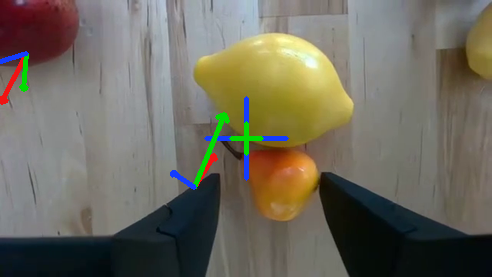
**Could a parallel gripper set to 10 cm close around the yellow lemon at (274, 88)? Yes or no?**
yes

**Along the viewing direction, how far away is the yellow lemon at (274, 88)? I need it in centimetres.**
9.0 cm

